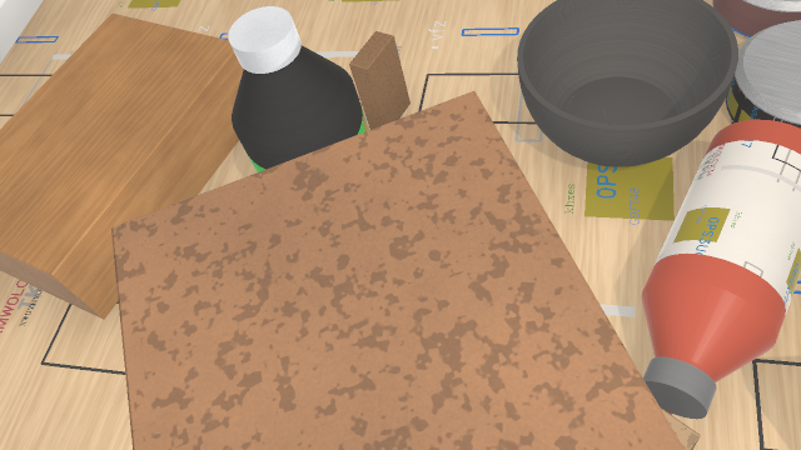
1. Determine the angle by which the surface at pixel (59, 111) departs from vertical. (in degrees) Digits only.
90
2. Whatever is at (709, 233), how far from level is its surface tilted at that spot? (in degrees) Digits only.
23
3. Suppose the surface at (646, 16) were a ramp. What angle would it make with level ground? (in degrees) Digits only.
79
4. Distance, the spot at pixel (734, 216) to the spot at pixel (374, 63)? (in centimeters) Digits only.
22
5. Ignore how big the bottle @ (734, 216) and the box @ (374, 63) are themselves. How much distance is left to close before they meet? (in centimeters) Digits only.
19
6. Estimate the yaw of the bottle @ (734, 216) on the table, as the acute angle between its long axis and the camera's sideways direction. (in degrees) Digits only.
59
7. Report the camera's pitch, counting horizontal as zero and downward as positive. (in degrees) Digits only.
54
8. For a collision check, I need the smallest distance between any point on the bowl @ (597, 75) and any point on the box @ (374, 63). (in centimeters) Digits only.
8
